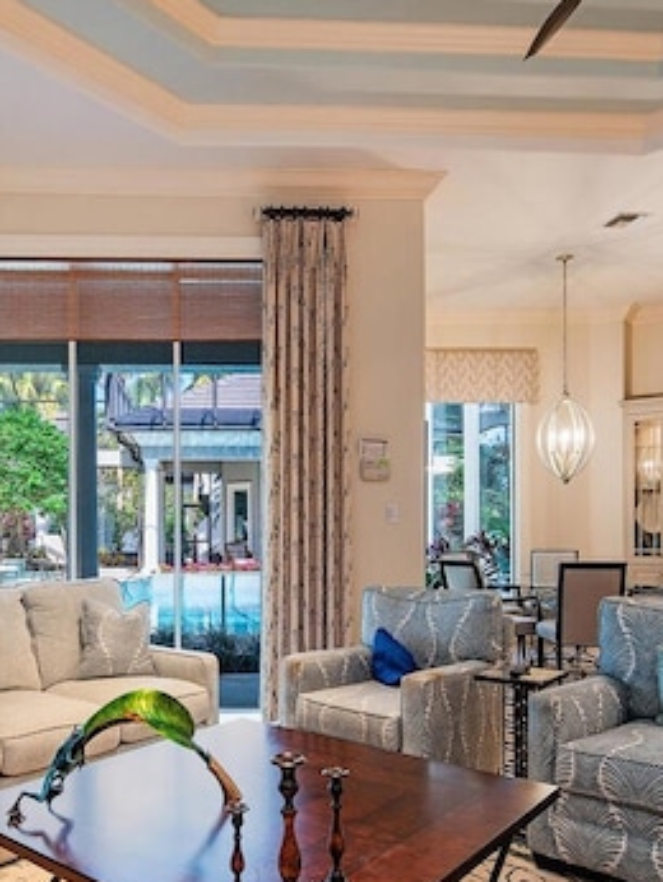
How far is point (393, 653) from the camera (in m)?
3.787
